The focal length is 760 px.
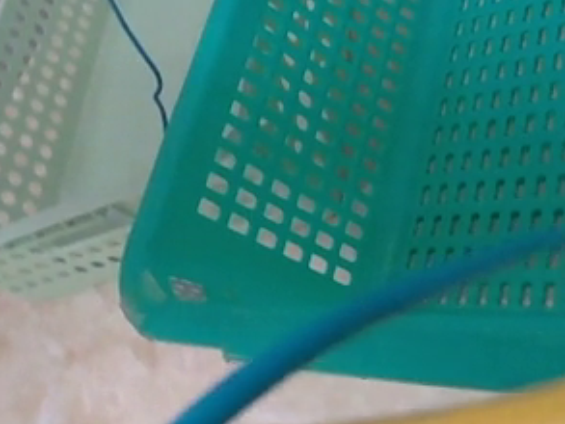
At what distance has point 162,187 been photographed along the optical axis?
0.901 feet

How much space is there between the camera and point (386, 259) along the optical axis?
1.068ft

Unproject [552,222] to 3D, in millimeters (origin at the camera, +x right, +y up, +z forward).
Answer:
(104, -4, 285)

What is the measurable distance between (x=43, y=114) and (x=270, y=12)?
0.276m

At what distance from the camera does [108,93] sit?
1.825ft

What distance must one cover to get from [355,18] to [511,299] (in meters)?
0.149

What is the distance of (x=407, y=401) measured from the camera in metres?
0.295

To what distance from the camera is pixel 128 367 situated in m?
0.411

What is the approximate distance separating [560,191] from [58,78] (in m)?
0.387

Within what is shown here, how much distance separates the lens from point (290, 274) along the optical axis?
0.983 feet

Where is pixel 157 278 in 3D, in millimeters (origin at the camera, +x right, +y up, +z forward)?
(-41, -22, 258)

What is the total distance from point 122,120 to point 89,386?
0.188m

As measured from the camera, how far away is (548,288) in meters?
0.277

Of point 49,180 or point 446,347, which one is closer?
point 446,347

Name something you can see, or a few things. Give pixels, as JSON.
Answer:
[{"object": "blue cable", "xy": [230, 405]}]

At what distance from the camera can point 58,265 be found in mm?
419

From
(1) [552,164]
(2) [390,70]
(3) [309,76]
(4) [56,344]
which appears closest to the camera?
(1) [552,164]

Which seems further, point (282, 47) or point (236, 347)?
point (282, 47)
